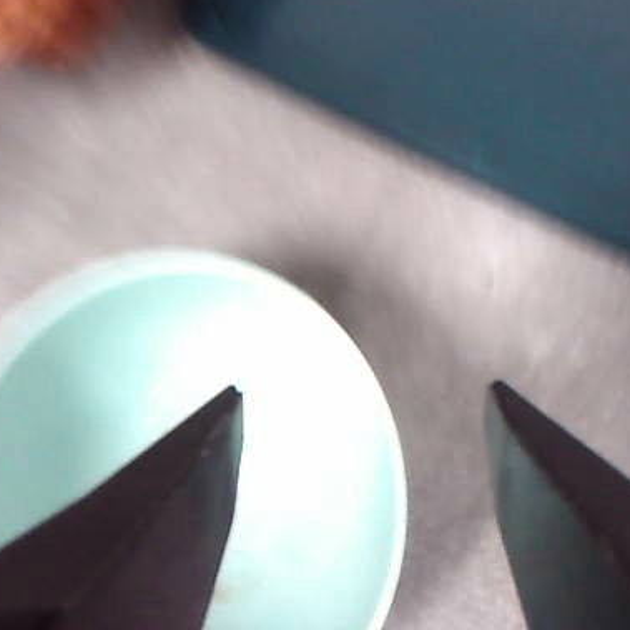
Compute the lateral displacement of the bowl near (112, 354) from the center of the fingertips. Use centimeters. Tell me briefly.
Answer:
For the bowl near (112, 354): 7.6 centimeters left.
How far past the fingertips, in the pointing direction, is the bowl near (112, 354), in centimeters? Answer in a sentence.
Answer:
The bowl near (112, 354) is 9.3 centimeters ahead.
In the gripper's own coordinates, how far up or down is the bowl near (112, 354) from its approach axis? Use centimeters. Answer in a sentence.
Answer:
It's 4.5 centimeters down.
